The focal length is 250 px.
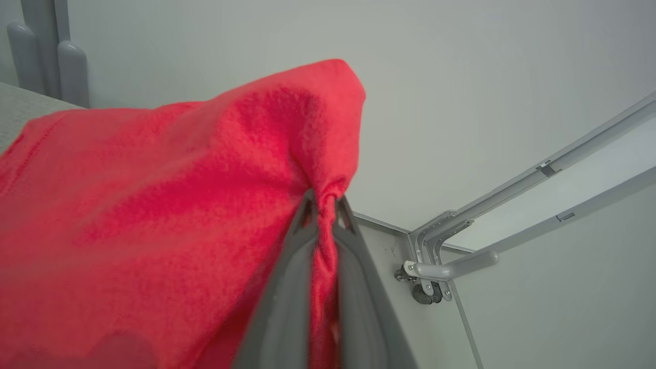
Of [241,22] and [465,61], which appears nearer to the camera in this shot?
[241,22]

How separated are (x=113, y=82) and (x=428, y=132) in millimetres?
654

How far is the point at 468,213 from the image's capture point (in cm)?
81.0

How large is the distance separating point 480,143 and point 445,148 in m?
0.092

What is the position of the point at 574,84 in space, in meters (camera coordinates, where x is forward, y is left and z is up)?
(0.517, -0.535, 0.208)

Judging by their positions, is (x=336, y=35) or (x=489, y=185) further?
(x=489, y=185)

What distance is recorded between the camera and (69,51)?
1.284 feet

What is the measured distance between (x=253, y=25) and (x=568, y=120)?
743mm

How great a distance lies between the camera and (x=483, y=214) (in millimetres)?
796

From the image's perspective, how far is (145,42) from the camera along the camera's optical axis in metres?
0.401

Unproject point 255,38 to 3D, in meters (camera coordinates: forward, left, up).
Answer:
(0.417, 0.118, 0.238)

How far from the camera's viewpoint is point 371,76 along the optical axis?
0.485m

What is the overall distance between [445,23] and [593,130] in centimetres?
48.5

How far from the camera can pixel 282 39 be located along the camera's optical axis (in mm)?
422

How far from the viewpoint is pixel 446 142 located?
24.75 inches

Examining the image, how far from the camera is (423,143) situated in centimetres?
62.6

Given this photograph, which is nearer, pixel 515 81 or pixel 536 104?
pixel 515 81
